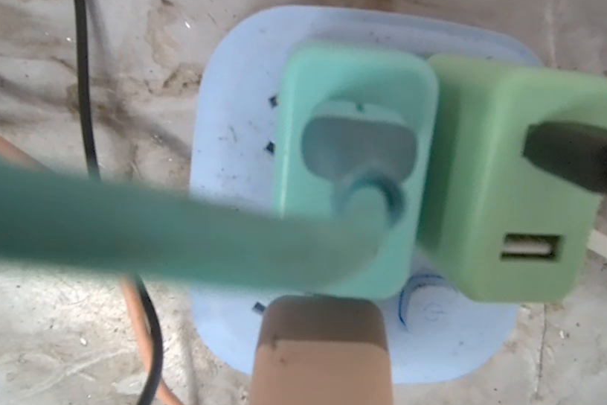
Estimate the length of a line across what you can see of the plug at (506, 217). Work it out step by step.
Physical span ≈ 3.9 cm
Endpoints: (494, 302), (528, 67)
Apparent span = √((528 − 494)² + (302 − 67)²) = 237 px
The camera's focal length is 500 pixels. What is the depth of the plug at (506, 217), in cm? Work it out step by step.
Depth = focal length × physical span / apparent span = 500 × 3.9 / 237 = 8.2 cm
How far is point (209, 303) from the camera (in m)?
0.137
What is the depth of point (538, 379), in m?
0.192
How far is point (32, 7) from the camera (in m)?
0.140
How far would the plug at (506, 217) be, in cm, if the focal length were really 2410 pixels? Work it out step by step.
Depth = focal length × physical span / apparent span = 2410 × 3.9 / 237 = 39.7 cm
